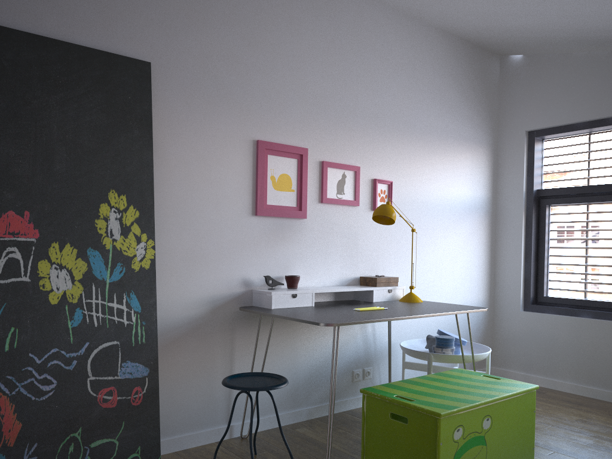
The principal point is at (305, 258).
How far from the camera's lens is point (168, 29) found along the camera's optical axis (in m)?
2.74

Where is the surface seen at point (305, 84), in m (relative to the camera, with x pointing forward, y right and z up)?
(3.31, 0.00, 1.09)

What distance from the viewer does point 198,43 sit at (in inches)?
112

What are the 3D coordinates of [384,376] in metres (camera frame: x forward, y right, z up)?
(3.83, 0.57, -0.86)

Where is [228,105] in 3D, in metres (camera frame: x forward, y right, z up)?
(2.97, -0.43, 0.86)

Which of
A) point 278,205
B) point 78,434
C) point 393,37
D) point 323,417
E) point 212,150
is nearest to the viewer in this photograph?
point 78,434

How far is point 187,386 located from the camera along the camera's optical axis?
9.38ft

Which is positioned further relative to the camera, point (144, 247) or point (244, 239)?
point (244, 239)

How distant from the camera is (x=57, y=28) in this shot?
2409 mm

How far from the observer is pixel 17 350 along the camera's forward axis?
219 cm

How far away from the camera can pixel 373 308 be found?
2995 mm

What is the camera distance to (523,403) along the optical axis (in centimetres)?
263

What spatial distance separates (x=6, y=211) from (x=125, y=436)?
3.68ft

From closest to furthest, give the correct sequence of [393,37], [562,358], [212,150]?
1. [212,150]
2. [393,37]
3. [562,358]

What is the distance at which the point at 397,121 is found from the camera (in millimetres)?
3845

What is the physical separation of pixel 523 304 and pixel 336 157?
222 centimetres

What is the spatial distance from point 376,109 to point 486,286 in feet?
6.26

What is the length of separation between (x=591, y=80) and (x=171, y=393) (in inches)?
149

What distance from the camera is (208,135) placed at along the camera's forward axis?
2.90 metres

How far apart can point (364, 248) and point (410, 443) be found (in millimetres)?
1601

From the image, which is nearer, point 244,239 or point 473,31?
point 244,239

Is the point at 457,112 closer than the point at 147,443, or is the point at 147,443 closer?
the point at 147,443

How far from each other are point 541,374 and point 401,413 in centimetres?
249
